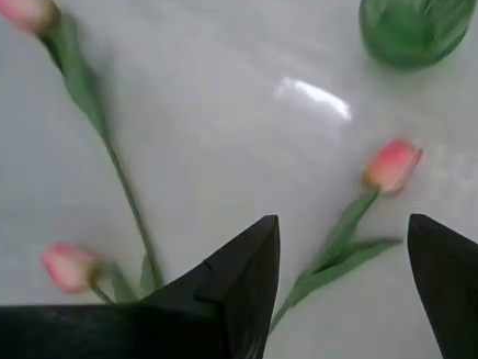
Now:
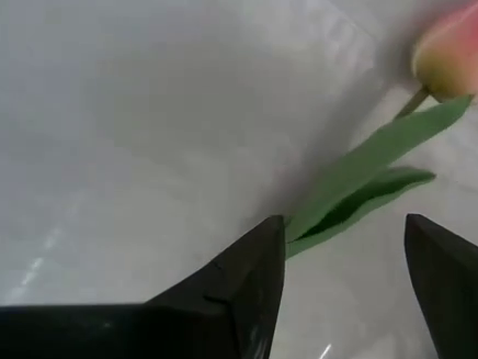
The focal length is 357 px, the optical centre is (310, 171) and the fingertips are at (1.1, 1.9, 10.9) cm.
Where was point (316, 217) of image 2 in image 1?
[321, 265]
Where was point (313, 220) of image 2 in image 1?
[320, 267]
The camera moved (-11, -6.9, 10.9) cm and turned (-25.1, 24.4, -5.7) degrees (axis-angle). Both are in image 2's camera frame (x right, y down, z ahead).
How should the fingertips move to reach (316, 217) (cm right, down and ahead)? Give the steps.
In image 1: (321, 265)
Lens distortion: small
Without the rotation = (321, 265) rotated by (25.1, -24.4, 5.7) degrees = (158, 97)
Disparity in x = 158 - 316 = -158 px
Pixels from centre = 158 - 310 = -152 px
Depth = (focal length * move right - pixels from centre * move ahead) / disparity = (357 * (-11) - (-152) * 10.9) / (-158) = (-3927 - (-1656.8)) / (-158) = -2270.2 / (-158) = 14.4 cm
Right of the camera = (x - centre x) * depth / focal length = (316 - 310) * 14.4 / 357 = 0.2 cm
Down from the camera = (y - centre y) * depth / focal length = (217 - 171) * 14.4 / 357 = 1.9 cm
From the fingertips = (right, down, depth) - fingertips = (0.2, 1.9, 14.4) - (1.1, 1.9, 10.9) = (-0.9, 0.0, 3.5) cm
Is that point where the fingertips would close? no
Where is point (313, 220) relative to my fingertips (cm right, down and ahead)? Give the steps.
In image 1: (320, 267)
Lens distortion: small
Without the rotation = (320, 267) rotated by (25.1, -24.4, 5.7) degrees = (157, 99)
Disparity in x = 157 - 313 = -156 px
Pixels from centre = 157 - 310 = -153 px
Depth = (focal length * move right - pixels from centre * move ahead) / disparity = (357 * (-11) - (-153) * 10.9) / (-156) = (-3927 - (-1667.7)) / (-156) = -2259.3 / (-156) = 14.5 cm
Right of the camera = (x - centre x) * depth / focal length = (313 - 310) * 14.5 / 357 = 0.1 cm
Down from the camera = (y - centre y) * depth / focal length = (220 - 171) * 14.5 / 357 = 2.0 cm
From the fingertips = (right, down, depth) - fingertips = (0.1, 2.0, 14.5) - (1.1, 1.9, 10.9) = (-1.0, 0.1, 3.6) cm
Is that point where the fingertips would close? no
